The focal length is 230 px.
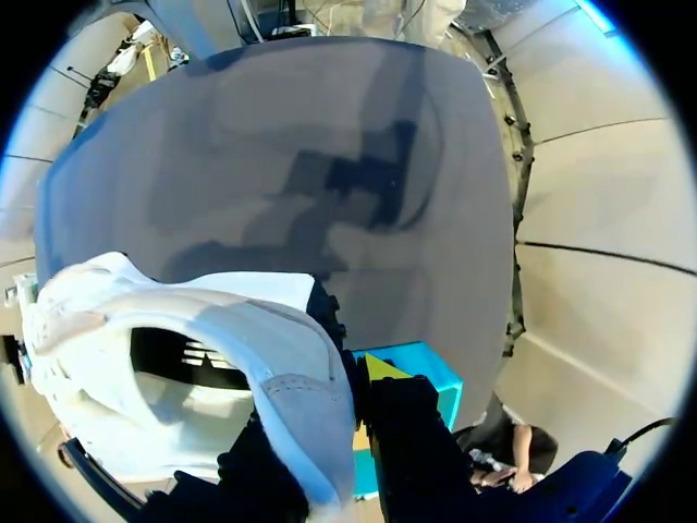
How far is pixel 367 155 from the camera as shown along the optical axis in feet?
1.14

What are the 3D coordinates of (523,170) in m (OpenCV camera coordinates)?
(1.299, -0.708, 1.210)

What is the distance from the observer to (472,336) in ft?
1.39

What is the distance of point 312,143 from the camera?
33.5 centimetres

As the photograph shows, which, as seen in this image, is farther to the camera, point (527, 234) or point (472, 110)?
point (527, 234)

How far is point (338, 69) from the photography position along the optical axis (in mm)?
316

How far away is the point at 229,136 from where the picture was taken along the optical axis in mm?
313

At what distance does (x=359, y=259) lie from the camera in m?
0.37

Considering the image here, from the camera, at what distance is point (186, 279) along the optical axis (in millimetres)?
337

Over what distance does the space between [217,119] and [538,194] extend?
161.1cm

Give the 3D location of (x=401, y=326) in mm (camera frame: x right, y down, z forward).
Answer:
(98, 107, 396)

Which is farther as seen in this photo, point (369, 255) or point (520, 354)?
point (520, 354)

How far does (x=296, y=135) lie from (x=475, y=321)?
49.1 cm

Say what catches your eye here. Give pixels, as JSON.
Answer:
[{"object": "heel collar", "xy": [295, 393]}]

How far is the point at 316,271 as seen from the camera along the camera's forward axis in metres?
0.36

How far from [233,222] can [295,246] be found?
4.40 inches

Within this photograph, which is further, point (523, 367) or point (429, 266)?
point (523, 367)

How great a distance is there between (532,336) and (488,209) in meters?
1.43
